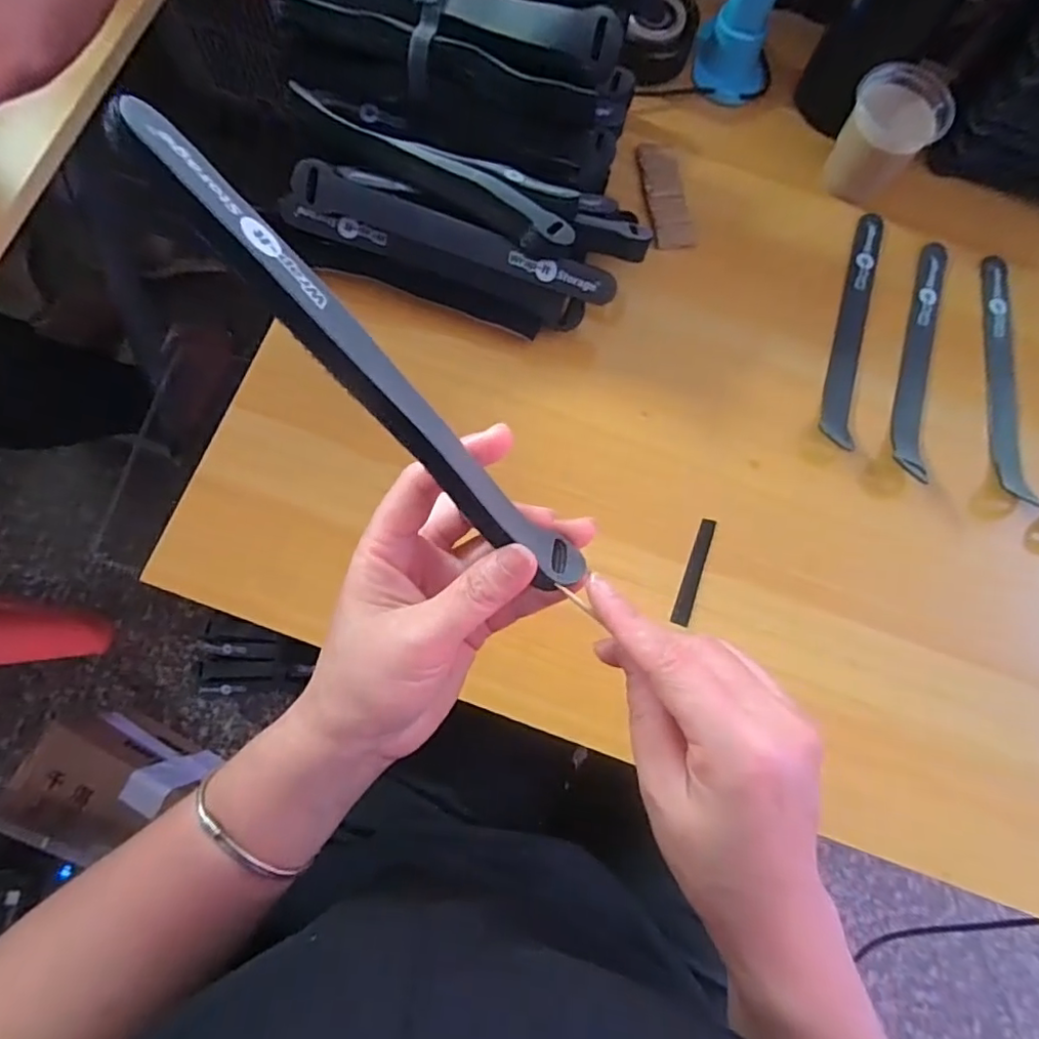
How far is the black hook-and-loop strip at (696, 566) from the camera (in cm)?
38.3
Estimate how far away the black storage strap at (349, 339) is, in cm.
20.0
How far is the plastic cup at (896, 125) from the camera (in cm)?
44.8
